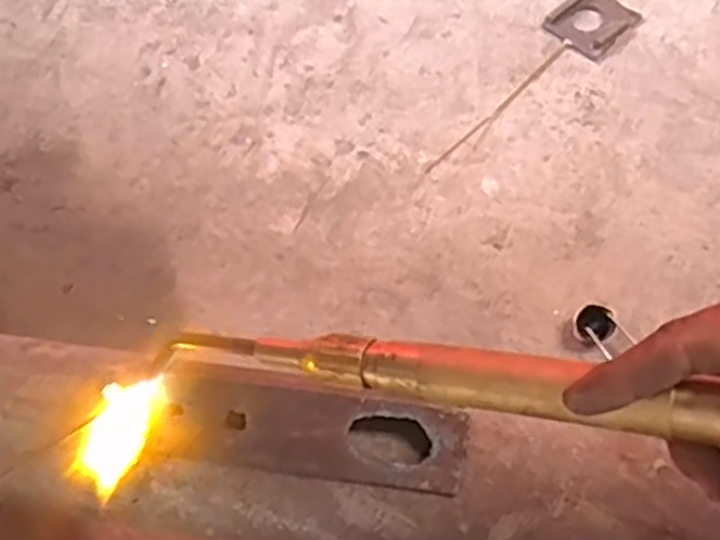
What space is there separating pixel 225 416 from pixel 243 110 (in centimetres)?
52.1

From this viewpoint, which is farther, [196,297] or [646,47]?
[646,47]

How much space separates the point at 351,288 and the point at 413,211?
11.1cm

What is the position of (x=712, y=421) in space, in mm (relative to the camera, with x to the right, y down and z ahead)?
(130, 56, 284)

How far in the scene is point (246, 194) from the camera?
0.84m

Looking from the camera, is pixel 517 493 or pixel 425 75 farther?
pixel 425 75

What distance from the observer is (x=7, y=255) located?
819 mm

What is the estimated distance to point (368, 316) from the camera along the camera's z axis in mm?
767

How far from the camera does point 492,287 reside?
2.544 ft

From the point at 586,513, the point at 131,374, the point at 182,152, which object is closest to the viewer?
the point at 586,513

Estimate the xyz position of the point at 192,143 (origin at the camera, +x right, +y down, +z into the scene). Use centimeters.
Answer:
(-19.2, -14.4, 88.3)

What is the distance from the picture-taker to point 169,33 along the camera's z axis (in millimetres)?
964

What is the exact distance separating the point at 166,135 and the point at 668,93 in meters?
0.58

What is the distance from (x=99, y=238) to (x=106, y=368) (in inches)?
14.14

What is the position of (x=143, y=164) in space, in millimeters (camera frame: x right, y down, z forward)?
(-244, -119, 871)

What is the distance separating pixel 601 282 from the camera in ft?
2.52

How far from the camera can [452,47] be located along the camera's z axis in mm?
935

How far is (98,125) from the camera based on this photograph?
2.963 feet

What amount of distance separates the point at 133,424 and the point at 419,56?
24.06 inches

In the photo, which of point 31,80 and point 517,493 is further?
point 31,80

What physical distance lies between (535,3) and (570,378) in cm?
76.8

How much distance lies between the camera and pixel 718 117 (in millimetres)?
866

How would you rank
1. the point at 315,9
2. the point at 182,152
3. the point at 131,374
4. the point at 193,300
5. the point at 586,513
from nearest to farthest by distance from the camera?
the point at 586,513 < the point at 131,374 < the point at 193,300 < the point at 182,152 < the point at 315,9
